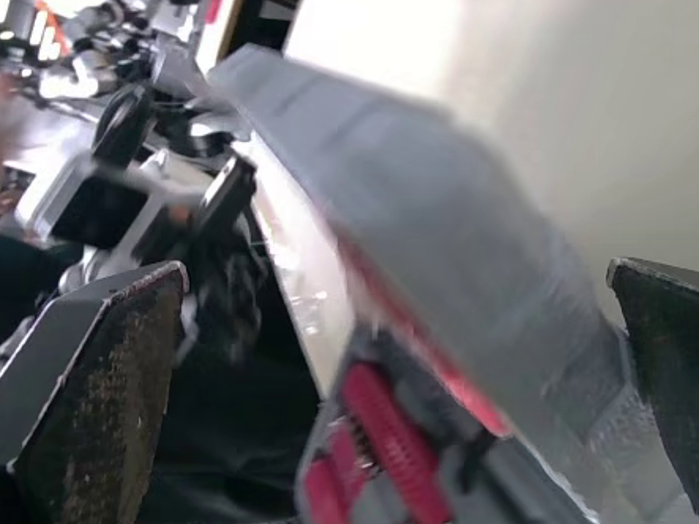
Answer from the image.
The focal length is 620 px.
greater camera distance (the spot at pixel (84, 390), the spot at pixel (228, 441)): spot at pixel (228, 441)
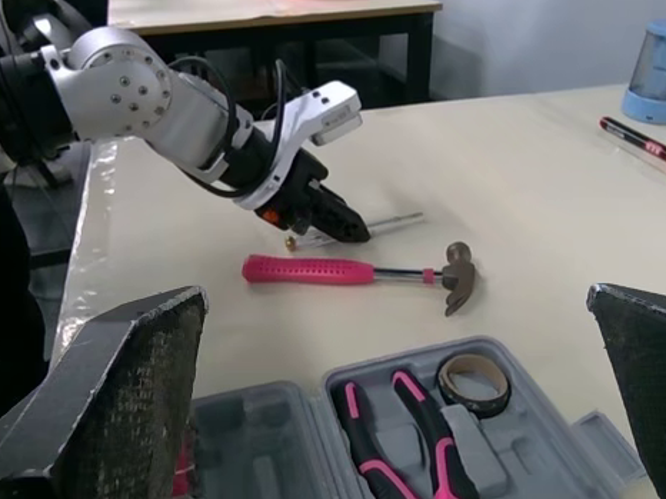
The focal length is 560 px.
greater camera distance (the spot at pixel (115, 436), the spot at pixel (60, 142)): spot at pixel (60, 142)
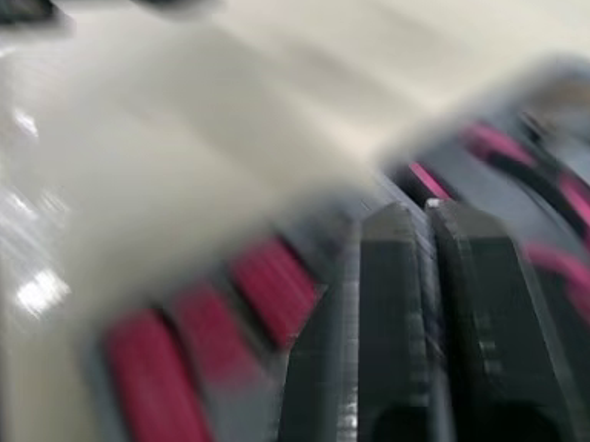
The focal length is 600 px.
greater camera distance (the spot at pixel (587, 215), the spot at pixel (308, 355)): spot at pixel (587, 215)
